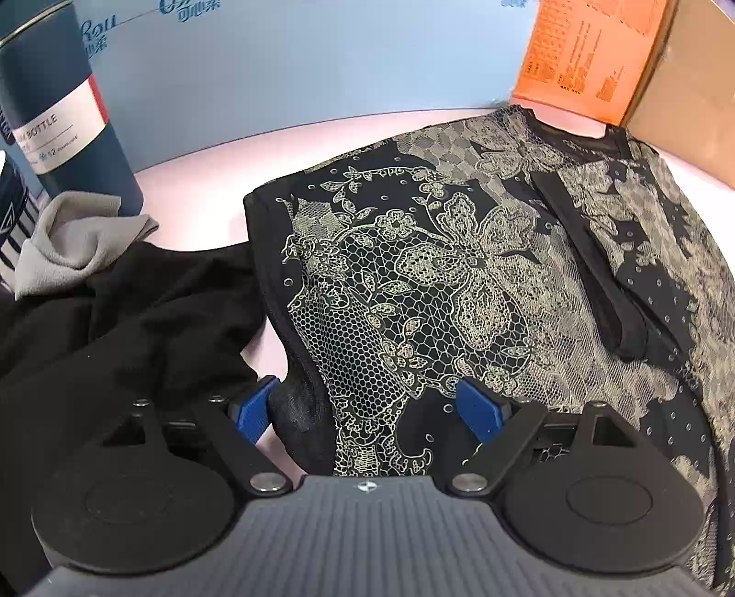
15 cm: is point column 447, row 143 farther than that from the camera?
Yes

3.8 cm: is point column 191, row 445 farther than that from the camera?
Yes

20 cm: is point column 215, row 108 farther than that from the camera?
Yes

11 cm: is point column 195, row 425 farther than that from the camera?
No

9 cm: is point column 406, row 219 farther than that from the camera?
Yes

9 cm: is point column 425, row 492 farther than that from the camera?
No

